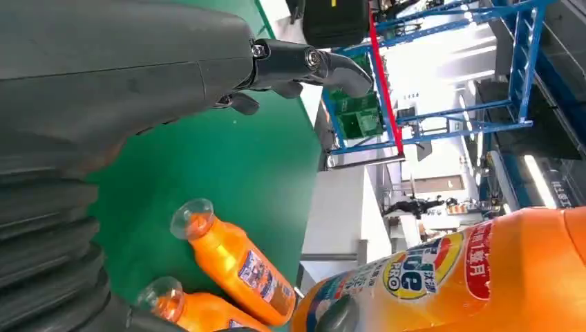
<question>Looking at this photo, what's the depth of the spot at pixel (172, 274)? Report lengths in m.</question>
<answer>0.390 m</answer>
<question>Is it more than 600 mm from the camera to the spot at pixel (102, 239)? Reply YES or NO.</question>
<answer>NO</answer>
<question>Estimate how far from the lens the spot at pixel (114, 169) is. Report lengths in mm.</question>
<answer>335 mm</answer>
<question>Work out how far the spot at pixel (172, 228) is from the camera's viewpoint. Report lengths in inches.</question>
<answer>15.4 in</answer>
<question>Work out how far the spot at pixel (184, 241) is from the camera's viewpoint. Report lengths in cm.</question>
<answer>41.8 cm</answer>
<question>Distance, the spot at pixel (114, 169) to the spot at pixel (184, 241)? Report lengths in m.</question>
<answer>0.141 m</answer>
